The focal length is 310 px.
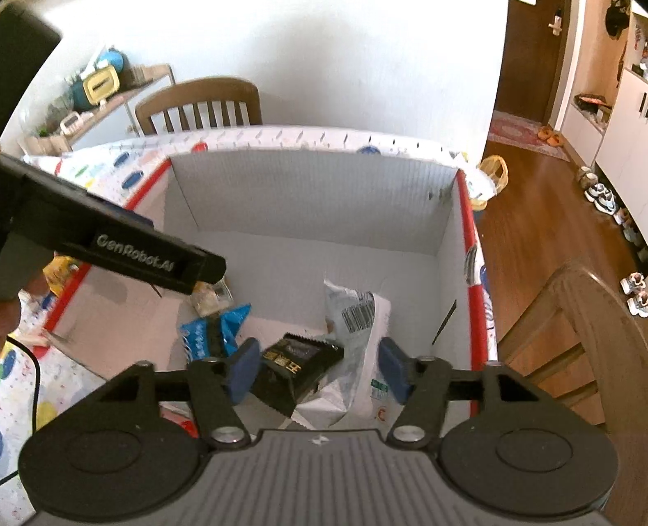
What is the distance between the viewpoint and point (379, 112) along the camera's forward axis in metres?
1.03

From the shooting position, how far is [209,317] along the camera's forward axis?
227 mm

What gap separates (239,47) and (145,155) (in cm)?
71.2

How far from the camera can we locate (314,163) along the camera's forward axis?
24.8 centimetres

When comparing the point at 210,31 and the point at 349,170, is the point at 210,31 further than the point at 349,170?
Yes

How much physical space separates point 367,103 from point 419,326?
99.6 centimetres

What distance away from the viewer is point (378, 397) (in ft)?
0.62

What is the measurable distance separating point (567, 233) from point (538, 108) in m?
1.44

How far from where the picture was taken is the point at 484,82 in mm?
821

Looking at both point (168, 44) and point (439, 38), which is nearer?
point (439, 38)

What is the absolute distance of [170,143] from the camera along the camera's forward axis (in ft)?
1.66

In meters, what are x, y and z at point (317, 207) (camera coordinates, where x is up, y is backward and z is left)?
(0.051, -0.281, 0.006)

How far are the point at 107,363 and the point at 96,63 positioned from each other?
4.251 feet

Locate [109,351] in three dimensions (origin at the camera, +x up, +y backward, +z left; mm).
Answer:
(-74, -208, 184)

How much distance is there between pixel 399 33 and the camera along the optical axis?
773 mm

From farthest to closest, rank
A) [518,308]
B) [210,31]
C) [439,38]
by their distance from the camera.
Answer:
1. [518,308]
2. [210,31]
3. [439,38]

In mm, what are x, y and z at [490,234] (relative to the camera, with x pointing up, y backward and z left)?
(140, -1313, -792)

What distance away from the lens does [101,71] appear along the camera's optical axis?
0.76m

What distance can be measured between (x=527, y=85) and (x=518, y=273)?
1844 millimetres

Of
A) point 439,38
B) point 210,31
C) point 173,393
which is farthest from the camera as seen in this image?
point 210,31

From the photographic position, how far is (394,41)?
0.80m

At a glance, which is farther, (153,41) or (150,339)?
(153,41)

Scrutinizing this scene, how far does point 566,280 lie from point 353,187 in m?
0.26
